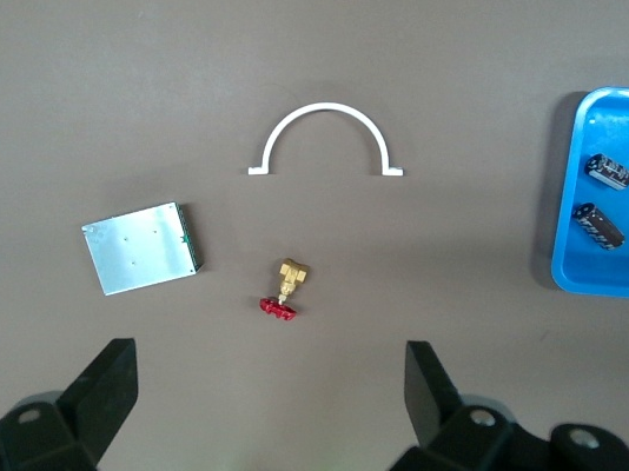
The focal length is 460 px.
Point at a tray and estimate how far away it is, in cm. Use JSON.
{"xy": [623, 124], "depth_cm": 58.4}
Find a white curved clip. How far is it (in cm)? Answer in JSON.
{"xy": [391, 171], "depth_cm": 58.0}
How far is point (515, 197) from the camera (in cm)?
60.4
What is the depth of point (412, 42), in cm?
58.0
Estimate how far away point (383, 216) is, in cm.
61.4
